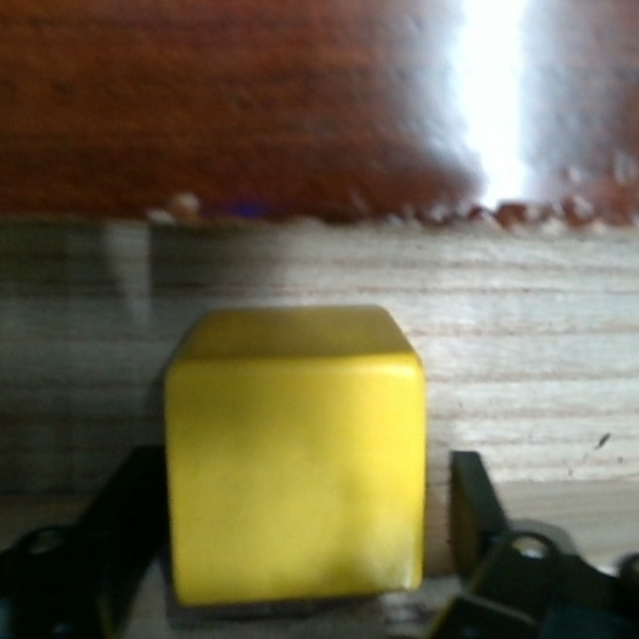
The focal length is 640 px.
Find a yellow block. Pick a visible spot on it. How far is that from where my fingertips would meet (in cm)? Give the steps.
Where the fingertips would meet: at (312, 478), depth ≈ 16.4 cm
Yellow block: at (296, 408), depth ≈ 12.4 cm
Forward = object depth - fingertip depth = 12.4 - 16.4 = -4.0 cm
Right of the fingertips ≈ 0.0 cm
Down from the fingertips ≈ -2.8 cm
Straight-line distance = sqrt(forward^2 + right^2 + down^2) = sqrt((-4.0)^2 + 0.0^2 + (-2.8)^2) = 4.9 cm
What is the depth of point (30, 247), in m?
0.157
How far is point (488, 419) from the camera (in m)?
0.176
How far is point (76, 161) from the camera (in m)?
0.075
